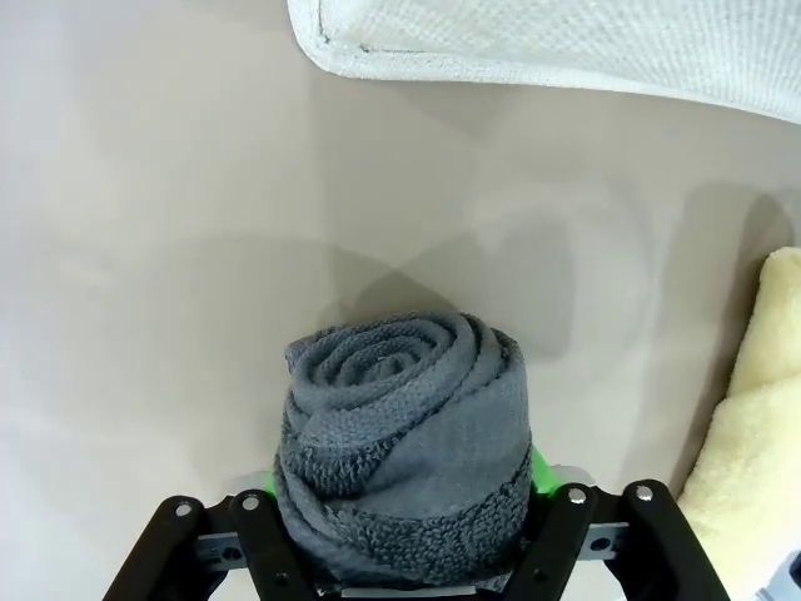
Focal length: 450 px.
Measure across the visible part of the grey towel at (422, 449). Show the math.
True size ≈ 6.0 cm
Edges: (279, 449), (530, 449)
Size in pixels = 530 - 279 = 251 px
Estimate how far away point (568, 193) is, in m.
0.141
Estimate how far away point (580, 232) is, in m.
0.146
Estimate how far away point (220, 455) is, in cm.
15.2
